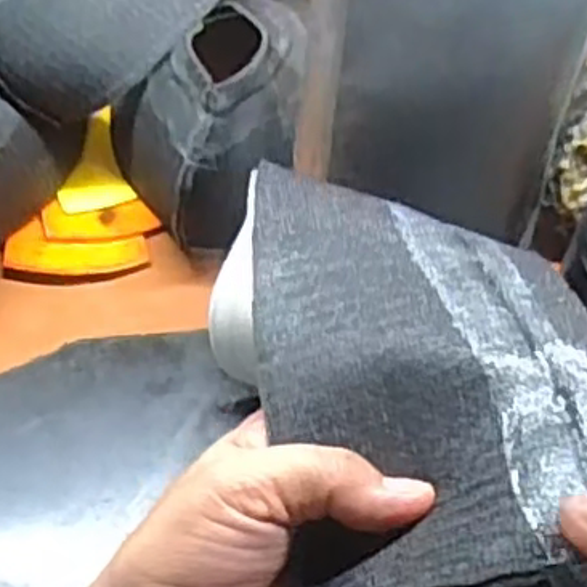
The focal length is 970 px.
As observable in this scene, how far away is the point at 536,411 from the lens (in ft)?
0.858

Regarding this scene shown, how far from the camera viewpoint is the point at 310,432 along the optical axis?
284mm

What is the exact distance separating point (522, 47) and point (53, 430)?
0.256m

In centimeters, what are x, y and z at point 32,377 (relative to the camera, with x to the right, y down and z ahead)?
(-12.4, 4.0, 45.3)

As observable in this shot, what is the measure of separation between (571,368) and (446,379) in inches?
1.34

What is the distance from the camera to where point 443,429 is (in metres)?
0.273

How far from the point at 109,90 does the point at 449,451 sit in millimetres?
325

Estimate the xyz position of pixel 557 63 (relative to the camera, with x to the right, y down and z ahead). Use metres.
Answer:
(0.096, -0.083, 0.360)

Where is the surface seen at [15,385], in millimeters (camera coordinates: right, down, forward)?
(-131, 43, 449)

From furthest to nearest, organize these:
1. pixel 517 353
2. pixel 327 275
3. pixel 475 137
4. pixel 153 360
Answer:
pixel 153 360 → pixel 475 137 → pixel 327 275 → pixel 517 353

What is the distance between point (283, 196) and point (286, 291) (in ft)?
0.137

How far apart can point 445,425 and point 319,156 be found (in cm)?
17.5

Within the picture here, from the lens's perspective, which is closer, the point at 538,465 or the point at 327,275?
the point at 538,465

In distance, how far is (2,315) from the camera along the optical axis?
0.509 m

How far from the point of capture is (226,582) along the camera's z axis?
10.09 inches

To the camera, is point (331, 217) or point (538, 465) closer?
point (538, 465)

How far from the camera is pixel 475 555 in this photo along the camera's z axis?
0.791 feet

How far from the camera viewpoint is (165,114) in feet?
1.616

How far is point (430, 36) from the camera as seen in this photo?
0.358 meters

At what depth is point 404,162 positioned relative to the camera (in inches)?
16.02

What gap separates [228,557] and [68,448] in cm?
19.5

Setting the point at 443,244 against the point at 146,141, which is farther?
the point at 146,141

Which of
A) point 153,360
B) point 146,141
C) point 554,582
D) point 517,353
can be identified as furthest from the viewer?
point 146,141
